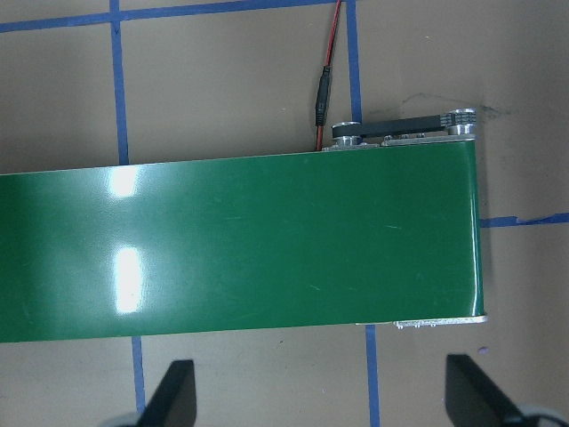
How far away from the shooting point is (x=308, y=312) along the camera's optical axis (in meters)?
0.354

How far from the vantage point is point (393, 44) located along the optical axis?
0.414m

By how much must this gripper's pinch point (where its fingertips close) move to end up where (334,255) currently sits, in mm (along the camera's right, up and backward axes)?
(28, 21, -195)

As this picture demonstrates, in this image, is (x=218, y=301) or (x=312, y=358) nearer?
(x=218, y=301)

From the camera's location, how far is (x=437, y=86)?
0.414 metres

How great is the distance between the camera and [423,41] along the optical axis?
41.3 centimetres

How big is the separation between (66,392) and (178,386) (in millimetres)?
394

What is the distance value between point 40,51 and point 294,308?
0.370 metres

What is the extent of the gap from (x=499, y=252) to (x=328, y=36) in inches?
10.95

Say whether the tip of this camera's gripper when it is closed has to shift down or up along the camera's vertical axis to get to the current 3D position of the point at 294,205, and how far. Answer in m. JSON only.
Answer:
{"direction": "up", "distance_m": 0.065}

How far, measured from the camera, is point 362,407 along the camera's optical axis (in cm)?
42.3

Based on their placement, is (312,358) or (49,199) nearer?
(49,199)

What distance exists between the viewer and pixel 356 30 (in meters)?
0.415

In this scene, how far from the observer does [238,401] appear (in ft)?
1.399

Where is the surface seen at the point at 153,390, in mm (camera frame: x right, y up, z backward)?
(-143, -187, -428)

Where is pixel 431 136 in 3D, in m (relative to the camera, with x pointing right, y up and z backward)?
(0.127, 0.067, -0.368)

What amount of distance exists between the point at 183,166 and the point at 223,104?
0.098 meters

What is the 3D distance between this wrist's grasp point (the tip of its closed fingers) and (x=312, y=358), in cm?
27.9

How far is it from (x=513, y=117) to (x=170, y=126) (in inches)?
13.70

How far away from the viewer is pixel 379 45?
414mm

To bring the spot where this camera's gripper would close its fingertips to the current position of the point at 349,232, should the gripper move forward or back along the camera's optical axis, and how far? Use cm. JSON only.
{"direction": "forward", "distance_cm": 19.4}

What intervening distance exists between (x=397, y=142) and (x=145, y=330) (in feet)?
0.894

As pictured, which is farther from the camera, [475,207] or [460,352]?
[460,352]

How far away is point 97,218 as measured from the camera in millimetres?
360

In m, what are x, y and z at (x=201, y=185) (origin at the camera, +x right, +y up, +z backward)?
(-0.077, 0.022, -0.357)
